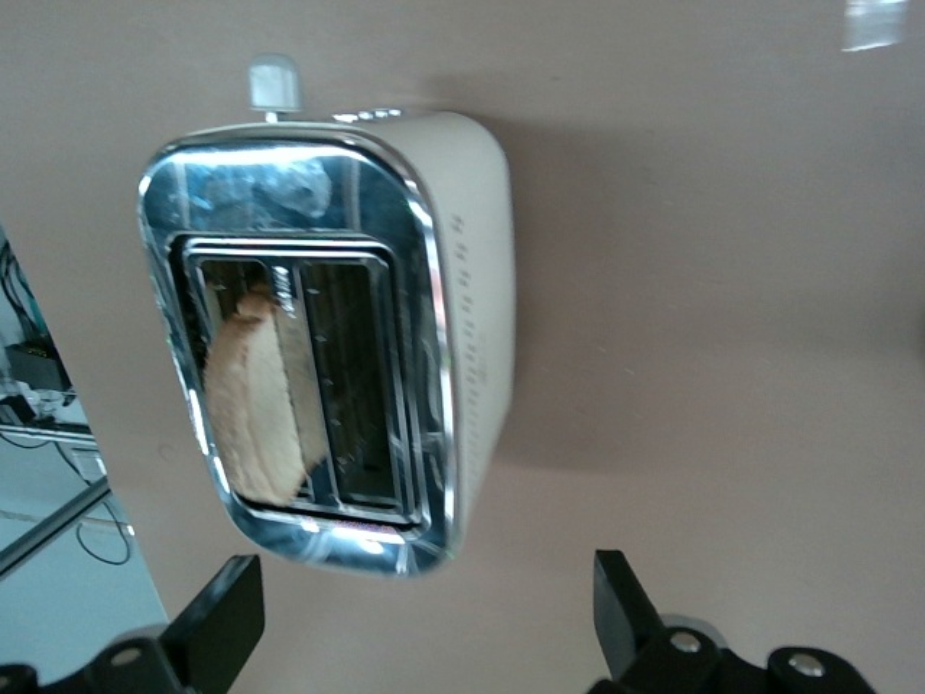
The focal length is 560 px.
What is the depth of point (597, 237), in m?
0.40
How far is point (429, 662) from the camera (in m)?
0.65
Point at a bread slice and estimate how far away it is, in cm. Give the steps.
Location: (262, 382)
Edges: (244, 297), (281, 505)
Apparent size = √((281 − 244)² + (505 − 297)²) = 211 px
Physical size ≈ 10.3 cm
Distance from the camera = focal length × physical size / apparent size = 560 × 10.3 / 211 = 27.3 cm
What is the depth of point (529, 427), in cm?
47.6
